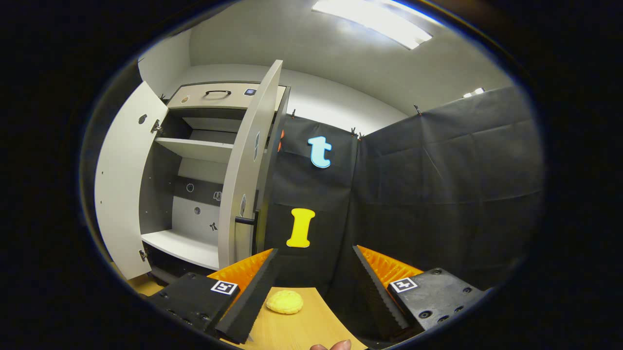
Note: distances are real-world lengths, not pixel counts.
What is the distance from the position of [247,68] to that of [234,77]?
24.7cm

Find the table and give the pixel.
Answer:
(302, 330)

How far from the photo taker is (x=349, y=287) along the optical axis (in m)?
0.879

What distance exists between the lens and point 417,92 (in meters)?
1.499

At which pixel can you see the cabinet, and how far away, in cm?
[194,194], 63.3 cm

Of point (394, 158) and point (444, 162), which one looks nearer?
point (444, 162)

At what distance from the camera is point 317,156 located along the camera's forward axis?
1.200 meters

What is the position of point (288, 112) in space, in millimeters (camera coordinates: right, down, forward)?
(-219, -691, 1311)

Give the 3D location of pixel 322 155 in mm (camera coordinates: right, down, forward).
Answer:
(81, -209, 1220)

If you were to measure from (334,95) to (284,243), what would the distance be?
1.801 metres

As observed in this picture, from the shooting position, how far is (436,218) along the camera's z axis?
0.552 meters

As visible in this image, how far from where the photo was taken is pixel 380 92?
5.801ft

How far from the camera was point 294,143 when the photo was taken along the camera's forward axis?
3.850ft

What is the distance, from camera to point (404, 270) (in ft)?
0.258

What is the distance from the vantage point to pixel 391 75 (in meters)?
1.385

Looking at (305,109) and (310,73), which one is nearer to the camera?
(305,109)

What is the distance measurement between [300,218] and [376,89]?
6.902 feet

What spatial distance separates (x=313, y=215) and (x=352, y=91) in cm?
181.2

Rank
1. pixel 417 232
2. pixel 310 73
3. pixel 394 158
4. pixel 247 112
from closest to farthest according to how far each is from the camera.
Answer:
pixel 247 112 < pixel 417 232 < pixel 394 158 < pixel 310 73
